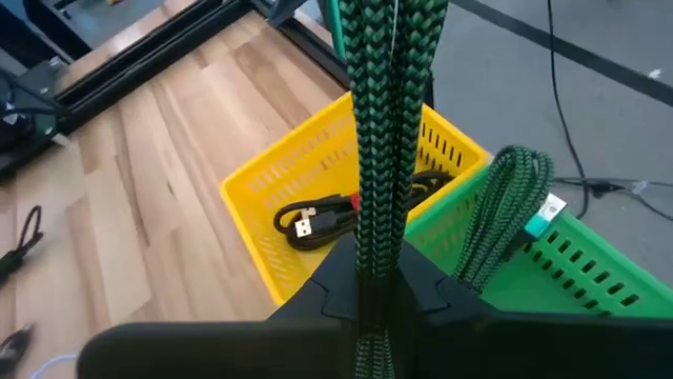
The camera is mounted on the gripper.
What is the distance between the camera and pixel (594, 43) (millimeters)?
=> About 1279 millimetres
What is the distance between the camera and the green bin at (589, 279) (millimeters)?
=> About 178 millimetres
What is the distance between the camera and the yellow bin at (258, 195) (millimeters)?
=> About 268 millimetres
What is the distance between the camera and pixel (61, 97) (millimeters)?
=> About 470 millimetres
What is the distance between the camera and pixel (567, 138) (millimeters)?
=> About 1130 millimetres
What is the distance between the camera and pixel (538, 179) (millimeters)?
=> About 174 millimetres
